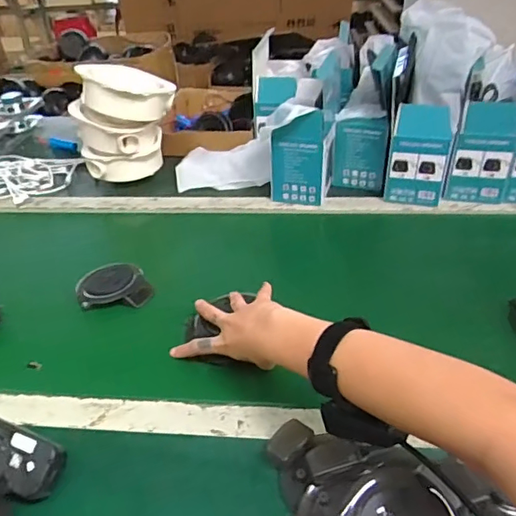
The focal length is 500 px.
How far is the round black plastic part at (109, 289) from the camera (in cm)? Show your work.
Edges: (75, 289), (152, 286)
True size ≈ 10.4 cm
Size in the image = √((152 - 75)² + (289 - 286)²) = 77 px
Depth = focal length · true size / size in the image = 500 · 10.4 / 77 = 67.5 cm
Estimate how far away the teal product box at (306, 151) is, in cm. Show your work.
Edges: (315, 109), (307, 205)
True size ≈ 15.2 cm
Size in the image = √((315 - 307)² + (205 - 109)²) = 96 px
Depth = focal length · true size / size in the image = 500 · 15.2 / 96 = 79.2 cm
